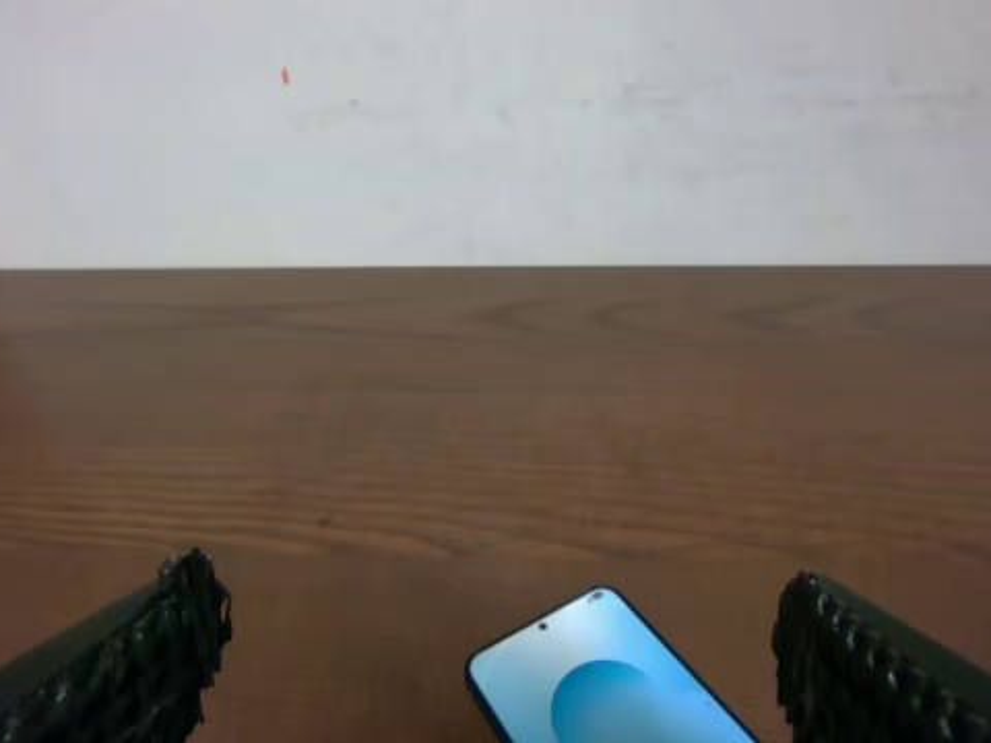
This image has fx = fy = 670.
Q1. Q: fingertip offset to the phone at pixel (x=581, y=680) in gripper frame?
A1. The end effector reaches the phone at pixel (x=581, y=680) with its fingertips after moving 3.1 cm to the right, 14.4 cm down and 10.5 cm forward.

